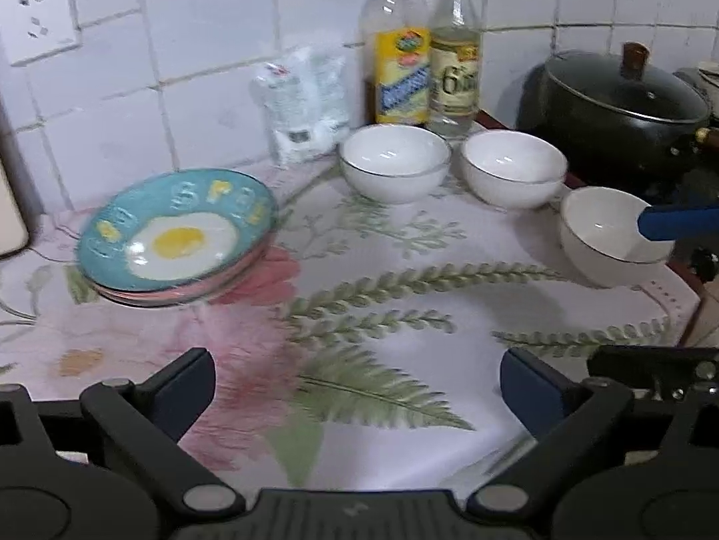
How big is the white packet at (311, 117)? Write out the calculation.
True span ≈ 13.5 cm
Edge pixels: (295, 49), (320, 156)
Span in the image = √((320 - 295)² + (156 - 49)²) = 110 px
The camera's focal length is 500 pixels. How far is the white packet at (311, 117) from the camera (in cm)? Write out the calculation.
Depth = focal length × true span / span in the image = 500 × 13.5 / 110 = 61.4 cm
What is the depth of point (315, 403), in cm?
35.6
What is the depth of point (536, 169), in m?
0.547
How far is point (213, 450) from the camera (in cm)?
32.4
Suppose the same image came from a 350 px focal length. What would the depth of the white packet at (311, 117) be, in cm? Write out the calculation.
Depth = focal length × true span / span in the image = 350 × 13.5 / 110 = 43.0 cm
